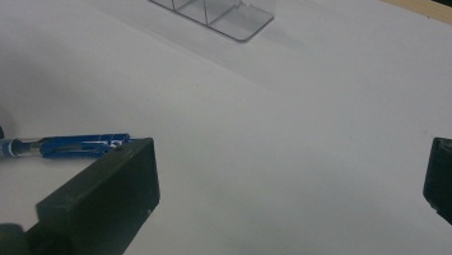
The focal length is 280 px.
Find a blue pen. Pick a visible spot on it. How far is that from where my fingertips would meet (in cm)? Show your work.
Where the fingertips would meet: at (286, 145), depth ≈ 11.2 cm
Blue pen: at (78, 145), depth ≈ 16.7 cm
Forward = object depth - fingertip depth = 16.7 - 11.2 = 5.5 cm
Right of the fingertips ≈ -12.2 cm
Down from the fingertips ≈ 0.3 cm
Distance = √(forward² + right² + down²) = √(5.5² + (-12.2)² + 0.3²) = 13.4 cm
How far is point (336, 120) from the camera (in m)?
0.208
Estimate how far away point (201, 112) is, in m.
0.204
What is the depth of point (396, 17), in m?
0.298
